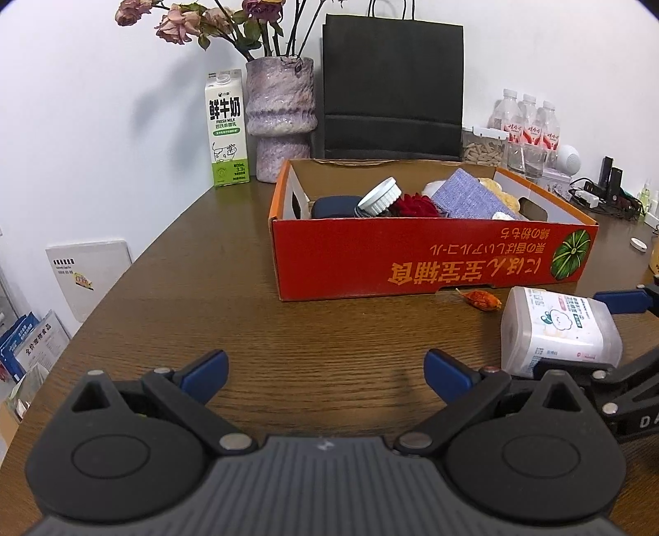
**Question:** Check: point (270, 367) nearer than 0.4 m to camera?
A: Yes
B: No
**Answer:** A: Yes

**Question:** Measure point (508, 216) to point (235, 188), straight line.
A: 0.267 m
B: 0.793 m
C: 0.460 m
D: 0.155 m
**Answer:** C: 0.460 m

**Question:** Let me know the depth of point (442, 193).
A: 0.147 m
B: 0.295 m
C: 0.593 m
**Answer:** B: 0.295 m

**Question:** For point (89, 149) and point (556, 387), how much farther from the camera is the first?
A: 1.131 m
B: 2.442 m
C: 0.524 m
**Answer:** C: 0.524 m

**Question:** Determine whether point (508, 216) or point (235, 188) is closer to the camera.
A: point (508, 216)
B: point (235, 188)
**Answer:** A: point (508, 216)

